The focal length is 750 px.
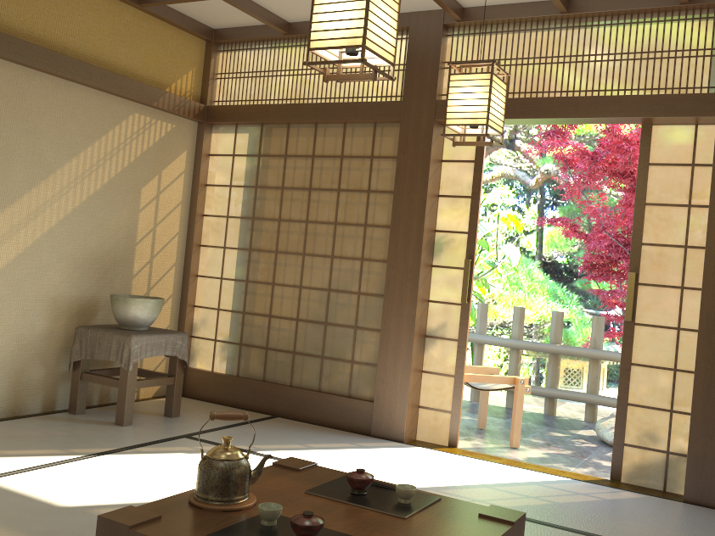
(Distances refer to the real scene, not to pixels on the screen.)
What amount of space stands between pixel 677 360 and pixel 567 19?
227cm

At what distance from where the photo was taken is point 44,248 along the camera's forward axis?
5.04 meters

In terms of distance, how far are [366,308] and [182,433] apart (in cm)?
153

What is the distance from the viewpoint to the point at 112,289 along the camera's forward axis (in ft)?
18.3

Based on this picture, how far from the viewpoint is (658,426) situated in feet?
14.9

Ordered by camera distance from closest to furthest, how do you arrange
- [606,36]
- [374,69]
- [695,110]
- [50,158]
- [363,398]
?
[374,69] → [695,110] → [606,36] → [50,158] → [363,398]

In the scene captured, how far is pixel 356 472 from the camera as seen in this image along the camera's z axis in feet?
8.85

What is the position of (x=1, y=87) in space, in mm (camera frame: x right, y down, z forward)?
(-2177, -1105, 4678)

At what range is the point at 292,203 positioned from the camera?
5805 mm

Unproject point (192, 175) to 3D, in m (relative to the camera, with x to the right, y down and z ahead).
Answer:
(-1.35, -0.75, 6.19)

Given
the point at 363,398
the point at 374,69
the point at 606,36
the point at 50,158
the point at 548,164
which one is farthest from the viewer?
the point at 548,164

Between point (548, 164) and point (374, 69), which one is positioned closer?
point (374, 69)

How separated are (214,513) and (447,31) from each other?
3.88m

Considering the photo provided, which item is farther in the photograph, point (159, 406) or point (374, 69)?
point (159, 406)

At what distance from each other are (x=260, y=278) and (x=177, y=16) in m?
2.11

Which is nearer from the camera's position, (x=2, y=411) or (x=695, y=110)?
(x=695, y=110)

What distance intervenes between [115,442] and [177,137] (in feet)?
8.38

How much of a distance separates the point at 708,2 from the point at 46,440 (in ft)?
15.1

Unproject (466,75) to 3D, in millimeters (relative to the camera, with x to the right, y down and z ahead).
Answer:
(509, -901, 3487)

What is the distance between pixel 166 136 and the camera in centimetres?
591

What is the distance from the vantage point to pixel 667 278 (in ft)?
14.9

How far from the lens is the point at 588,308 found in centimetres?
1067

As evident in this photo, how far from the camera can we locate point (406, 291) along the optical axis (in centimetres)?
519
